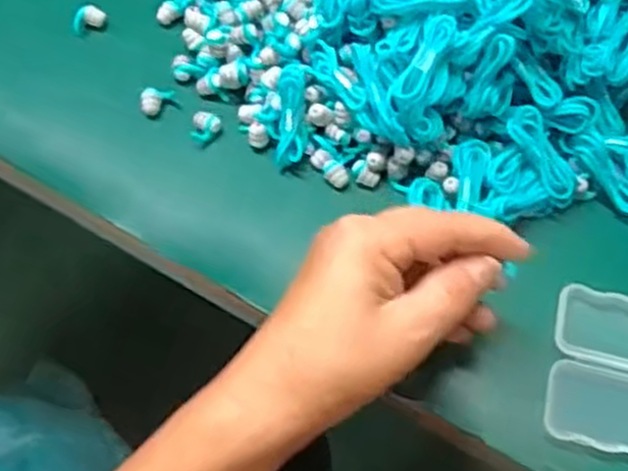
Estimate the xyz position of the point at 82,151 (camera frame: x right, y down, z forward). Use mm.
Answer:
(-123, -45, 430)

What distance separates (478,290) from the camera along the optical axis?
321 millimetres

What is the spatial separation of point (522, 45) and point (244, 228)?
0.560ft

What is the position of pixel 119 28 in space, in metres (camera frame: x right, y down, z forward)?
(-0.114, -0.123, 0.472)

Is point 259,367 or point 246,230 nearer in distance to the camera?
point 259,367

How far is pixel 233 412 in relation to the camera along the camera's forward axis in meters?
0.29

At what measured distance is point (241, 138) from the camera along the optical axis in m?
0.43

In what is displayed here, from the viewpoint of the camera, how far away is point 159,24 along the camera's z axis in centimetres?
46.9

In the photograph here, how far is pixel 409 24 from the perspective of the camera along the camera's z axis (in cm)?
38.8

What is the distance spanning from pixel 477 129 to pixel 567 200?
0.06m

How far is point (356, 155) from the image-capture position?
0.41 meters

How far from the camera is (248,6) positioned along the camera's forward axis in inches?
16.88

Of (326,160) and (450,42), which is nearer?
(450,42)

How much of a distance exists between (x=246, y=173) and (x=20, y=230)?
0.99m

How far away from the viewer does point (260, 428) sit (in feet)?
0.95

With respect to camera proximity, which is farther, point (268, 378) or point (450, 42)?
point (450, 42)

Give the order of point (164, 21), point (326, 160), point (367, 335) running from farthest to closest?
point (164, 21) > point (326, 160) > point (367, 335)

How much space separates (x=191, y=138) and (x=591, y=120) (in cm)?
21.2

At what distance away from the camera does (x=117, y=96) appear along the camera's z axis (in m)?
0.45

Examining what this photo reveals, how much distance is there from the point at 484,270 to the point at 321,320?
75 millimetres

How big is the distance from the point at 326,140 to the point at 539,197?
0.11 meters

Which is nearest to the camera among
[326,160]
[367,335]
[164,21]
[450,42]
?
[367,335]

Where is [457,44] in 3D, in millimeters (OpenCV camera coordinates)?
(70, -93, 379)
